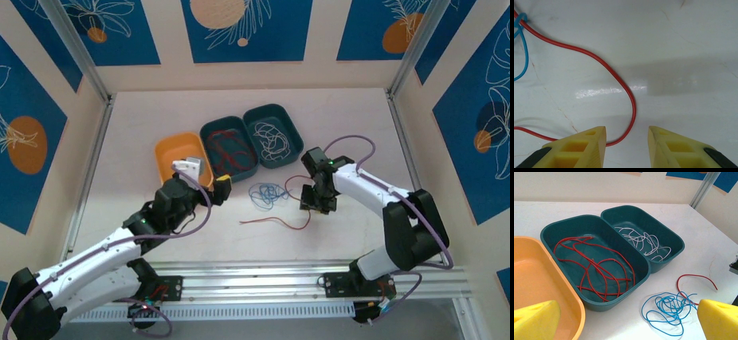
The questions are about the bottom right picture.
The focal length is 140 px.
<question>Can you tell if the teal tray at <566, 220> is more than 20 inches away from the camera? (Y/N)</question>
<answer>N</answer>
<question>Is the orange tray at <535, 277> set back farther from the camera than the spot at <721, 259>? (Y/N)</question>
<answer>N</answer>
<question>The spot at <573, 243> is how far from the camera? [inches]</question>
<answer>around 14.7 inches</answer>
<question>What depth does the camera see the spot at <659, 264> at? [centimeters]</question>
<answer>around 31.9 centimeters</answer>
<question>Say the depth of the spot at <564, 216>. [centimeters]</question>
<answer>around 45.5 centimeters</answer>
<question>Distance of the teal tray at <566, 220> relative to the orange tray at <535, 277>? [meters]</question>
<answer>around 0.149 meters</answer>
